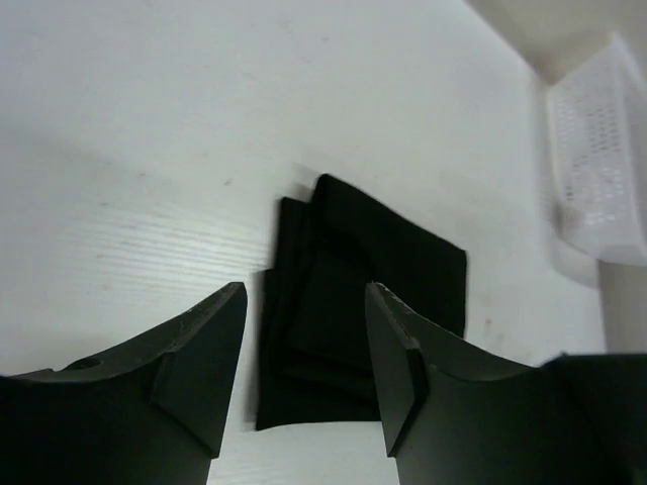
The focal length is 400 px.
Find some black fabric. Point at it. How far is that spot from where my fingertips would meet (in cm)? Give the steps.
Where the fingertips would meet: pixel (303, 292), depth ≈ 14.9 cm
Black fabric: pixel (342, 241), depth ≈ 29.6 cm
Forward = object depth − fingertip depth = 29.6 − 14.9 = 14.7 cm
Right of the fingertips ≈ 2.4 cm
Down from the fingertips ≈ -2.1 cm
Straight-line distance = √(forward² + right² + down²) = √(14.7² + 2.4² + (-2.1)²) = 15.0 cm
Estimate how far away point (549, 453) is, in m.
0.04
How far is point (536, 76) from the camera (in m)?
0.64
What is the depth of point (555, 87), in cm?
65.4
